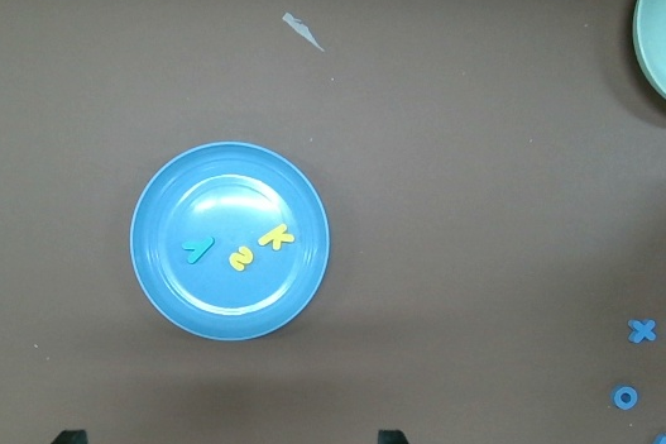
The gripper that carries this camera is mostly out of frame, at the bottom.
(1) Would the blue plate located at (229, 233) remain out ahead of the end effector after it moves 20 inches forward? Return JSON.
Solution: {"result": false}
(2) wrist camera: gripper needs up or down to point at the blue plate located at (229, 233)? Return JSON.
Solution: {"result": "up"}
